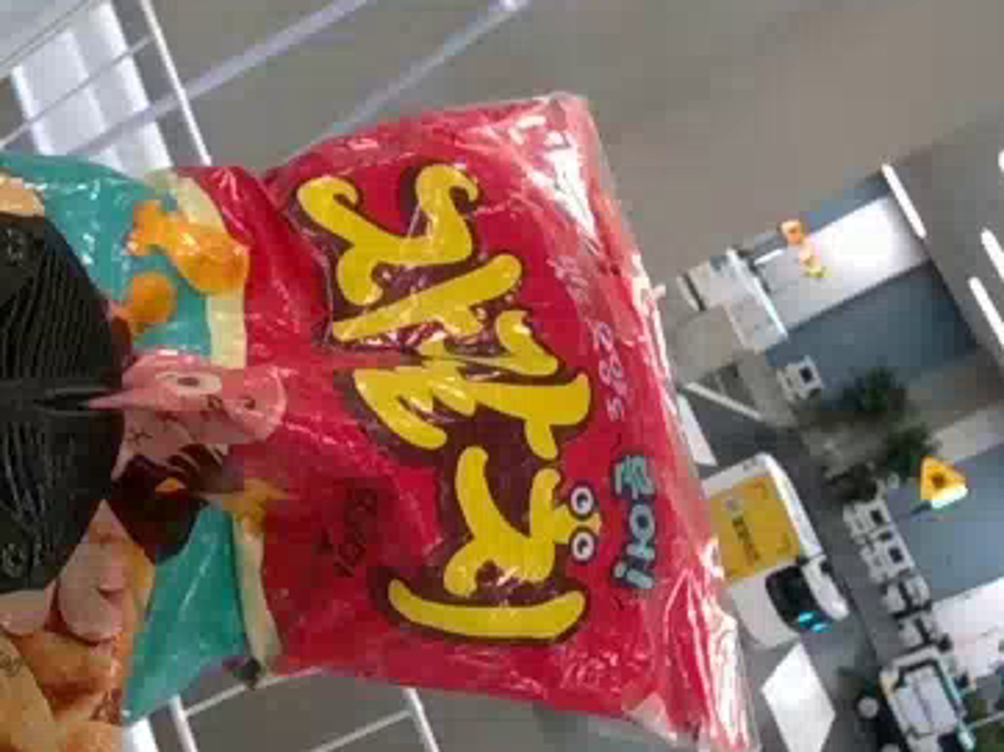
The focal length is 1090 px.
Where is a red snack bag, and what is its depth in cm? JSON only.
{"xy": [453, 478], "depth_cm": 20.9}
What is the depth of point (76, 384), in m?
0.179
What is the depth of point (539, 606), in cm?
22.0
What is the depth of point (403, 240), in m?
0.234
